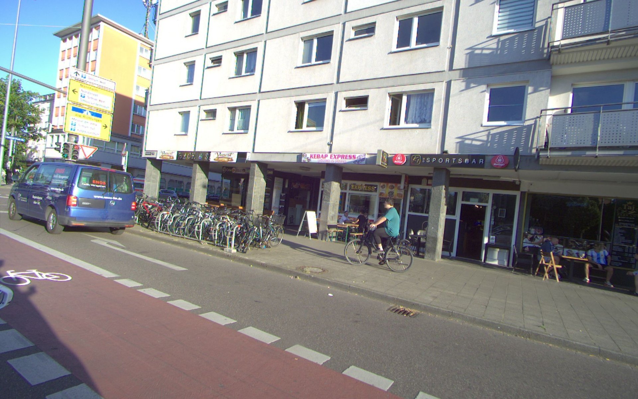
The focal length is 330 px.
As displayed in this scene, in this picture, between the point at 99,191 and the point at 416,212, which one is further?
the point at 416,212

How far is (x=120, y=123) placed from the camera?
156 ft

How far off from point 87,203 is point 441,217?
10755 mm

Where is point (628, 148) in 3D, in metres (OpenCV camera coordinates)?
(7.55, -1.41, 8.05)

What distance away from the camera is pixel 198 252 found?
9.14 metres

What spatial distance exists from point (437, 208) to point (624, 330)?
6081 mm

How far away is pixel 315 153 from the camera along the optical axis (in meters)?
13.8

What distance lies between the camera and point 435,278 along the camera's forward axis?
27.8 ft

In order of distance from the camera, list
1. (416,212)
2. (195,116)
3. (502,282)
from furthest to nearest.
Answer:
(195,116) > (416,212) > (502,282)

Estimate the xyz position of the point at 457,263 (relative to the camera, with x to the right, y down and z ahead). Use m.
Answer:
(4.80, 1.84, 11.48)

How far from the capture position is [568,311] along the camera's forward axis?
21.6 feet

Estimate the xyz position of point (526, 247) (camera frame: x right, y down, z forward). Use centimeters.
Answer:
(744, 137, 1185)

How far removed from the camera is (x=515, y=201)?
12.1 m

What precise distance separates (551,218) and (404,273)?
14757mm

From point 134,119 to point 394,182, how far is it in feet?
158

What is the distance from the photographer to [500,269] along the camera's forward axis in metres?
11.0

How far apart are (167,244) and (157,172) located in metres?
13.1

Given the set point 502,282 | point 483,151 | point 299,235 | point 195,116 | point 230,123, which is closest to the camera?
point 502,282

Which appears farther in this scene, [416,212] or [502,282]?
[416,212]

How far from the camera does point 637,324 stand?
6104 mm

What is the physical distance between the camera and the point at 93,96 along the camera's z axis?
1782 centimetres

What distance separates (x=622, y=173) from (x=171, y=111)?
67.4 ft

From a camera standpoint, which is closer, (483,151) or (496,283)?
(496,283)
